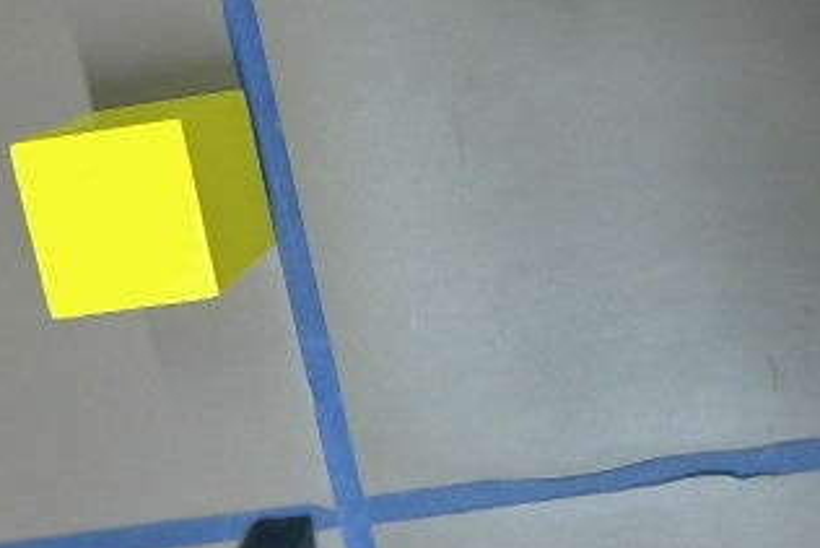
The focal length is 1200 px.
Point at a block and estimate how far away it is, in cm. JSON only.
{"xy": [146, 211], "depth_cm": 33.0}
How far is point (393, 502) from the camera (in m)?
0.392
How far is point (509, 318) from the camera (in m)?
0.378
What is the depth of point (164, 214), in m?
0.329
